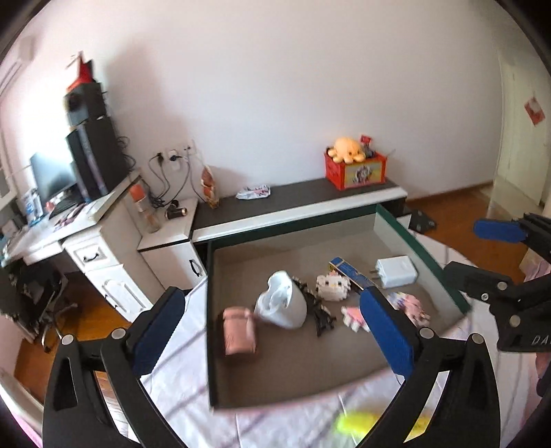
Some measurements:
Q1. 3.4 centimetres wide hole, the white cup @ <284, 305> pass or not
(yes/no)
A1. No

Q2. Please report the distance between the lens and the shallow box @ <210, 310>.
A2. About 21.6 centimetres

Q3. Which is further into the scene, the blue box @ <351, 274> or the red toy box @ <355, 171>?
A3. The red toy box

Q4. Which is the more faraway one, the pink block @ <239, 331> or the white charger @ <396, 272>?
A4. The white charger

